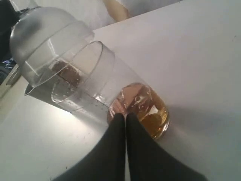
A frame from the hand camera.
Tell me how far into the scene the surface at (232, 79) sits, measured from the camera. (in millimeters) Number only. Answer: 240
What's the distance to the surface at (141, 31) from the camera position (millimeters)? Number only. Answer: 494
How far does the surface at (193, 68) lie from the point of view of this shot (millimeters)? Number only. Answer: 296
